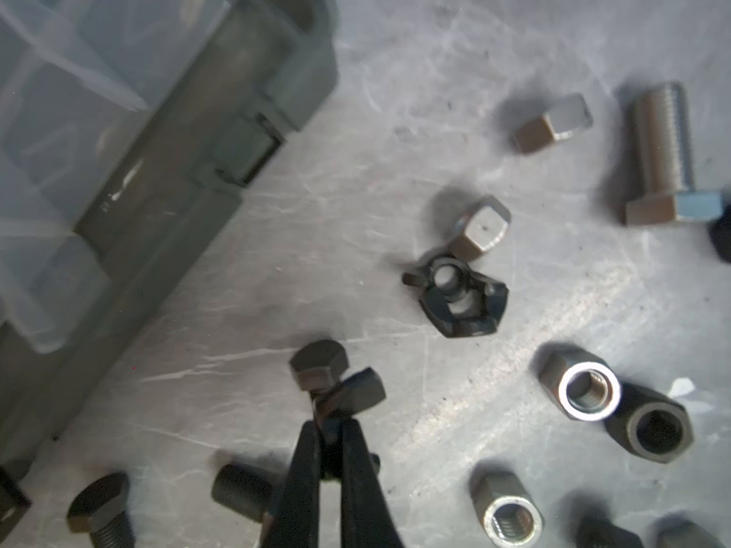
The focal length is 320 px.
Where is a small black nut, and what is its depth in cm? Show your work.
Location: (650, 427)
Edges: (637, 455), (665, 396)
Apparent size = sqrt((665 - 637)**2 + (455 - 396)**2) = 65 px
Actual size ~ 2.4 cm
Depth = focal length * actual size / apparent size = 320 * 2.4 / 65 = 11.8 cm
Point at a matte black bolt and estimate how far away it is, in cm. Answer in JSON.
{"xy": [98, 517], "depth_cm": 15.7}
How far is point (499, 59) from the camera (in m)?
0.14
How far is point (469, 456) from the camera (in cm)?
15.0
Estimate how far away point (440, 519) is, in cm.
15.3
